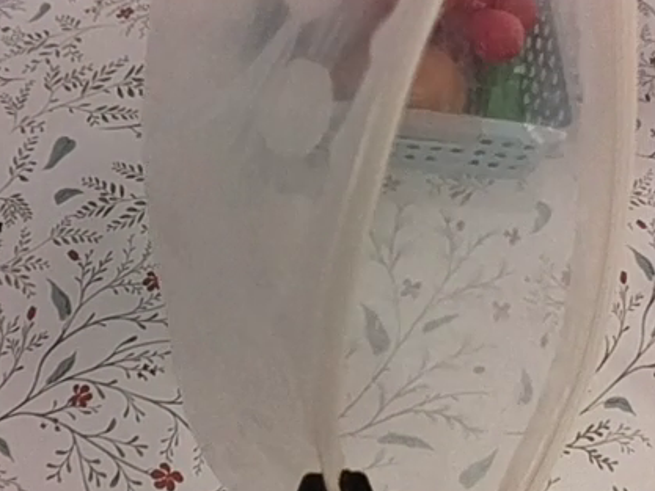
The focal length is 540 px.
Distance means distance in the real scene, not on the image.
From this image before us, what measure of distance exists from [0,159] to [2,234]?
0.067 metres

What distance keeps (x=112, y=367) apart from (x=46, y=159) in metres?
0.170

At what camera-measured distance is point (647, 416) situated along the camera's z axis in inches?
12.36

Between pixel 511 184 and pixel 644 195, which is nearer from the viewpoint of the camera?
pixel 511 184

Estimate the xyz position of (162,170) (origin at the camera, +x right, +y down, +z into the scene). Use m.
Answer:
(-0.115, -0.052, 0.359)

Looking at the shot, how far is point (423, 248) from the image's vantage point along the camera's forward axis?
1.114 feet

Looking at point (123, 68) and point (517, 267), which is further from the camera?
point (123, 68)

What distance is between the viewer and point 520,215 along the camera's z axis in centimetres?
34.8

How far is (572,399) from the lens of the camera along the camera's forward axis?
12.55 inches

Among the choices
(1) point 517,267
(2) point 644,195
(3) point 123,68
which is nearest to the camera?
(1) point 517,267

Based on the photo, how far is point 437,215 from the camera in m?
0.345

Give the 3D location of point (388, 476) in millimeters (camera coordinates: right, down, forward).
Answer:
(36, 138, 299)

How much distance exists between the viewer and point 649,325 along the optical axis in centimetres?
33.6

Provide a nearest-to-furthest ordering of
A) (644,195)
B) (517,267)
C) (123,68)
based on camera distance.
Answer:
1. (517,267)
2. (644,195)
3. (123,68)

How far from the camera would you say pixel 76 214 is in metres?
0.353

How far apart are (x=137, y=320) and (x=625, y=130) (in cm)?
39.0

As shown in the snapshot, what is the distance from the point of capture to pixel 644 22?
437 millimetres

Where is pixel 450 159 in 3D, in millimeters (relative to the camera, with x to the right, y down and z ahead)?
(80, -56, 339)

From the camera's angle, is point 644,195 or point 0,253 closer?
point 0,253

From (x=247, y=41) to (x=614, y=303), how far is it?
31.4 centimetres

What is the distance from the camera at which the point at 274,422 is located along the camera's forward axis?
0.997 ft

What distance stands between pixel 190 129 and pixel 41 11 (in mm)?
234

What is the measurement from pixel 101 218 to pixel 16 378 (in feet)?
0.416
